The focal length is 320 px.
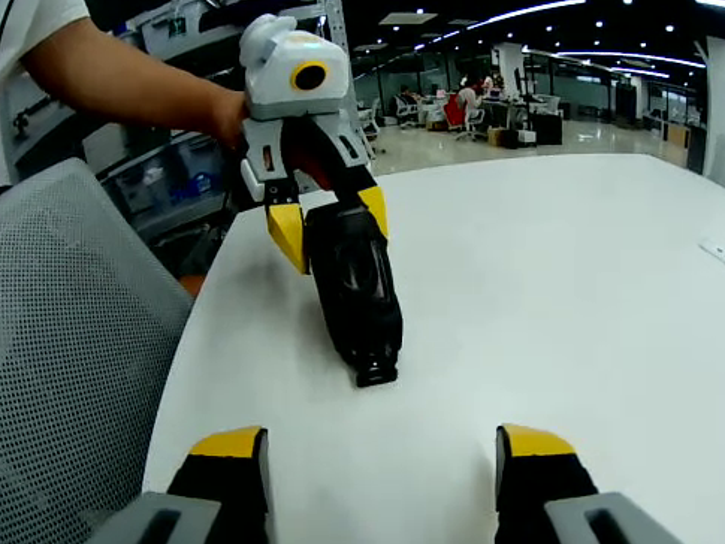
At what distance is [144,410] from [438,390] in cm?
21.2

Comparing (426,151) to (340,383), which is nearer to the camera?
(340,383)

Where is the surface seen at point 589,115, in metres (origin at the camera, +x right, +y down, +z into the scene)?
(4.105, -2.951, 4.187)

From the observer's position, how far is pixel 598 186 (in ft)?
1.325

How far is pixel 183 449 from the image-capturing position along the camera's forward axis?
0.146 meters

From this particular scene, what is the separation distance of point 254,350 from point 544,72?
6.223m

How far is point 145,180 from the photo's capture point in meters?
0.928

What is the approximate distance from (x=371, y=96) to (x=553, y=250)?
6.040 metres

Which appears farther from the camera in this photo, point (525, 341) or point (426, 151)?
point (426, 151)

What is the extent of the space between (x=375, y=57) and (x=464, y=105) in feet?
6.769

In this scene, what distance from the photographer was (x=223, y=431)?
157mm

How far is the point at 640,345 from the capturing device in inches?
5.71

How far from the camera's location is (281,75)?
7.43 inches

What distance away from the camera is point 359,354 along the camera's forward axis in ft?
0.573

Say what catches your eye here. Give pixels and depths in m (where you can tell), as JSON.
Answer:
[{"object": "tape measure", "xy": [356, 284], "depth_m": 0.168}, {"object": "grey mesh chair", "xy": [29, 360]}]

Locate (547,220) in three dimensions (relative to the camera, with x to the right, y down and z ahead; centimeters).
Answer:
(21.2, -6.1, 31.7)

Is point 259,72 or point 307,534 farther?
point 259,72

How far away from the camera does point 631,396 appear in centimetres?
11.9
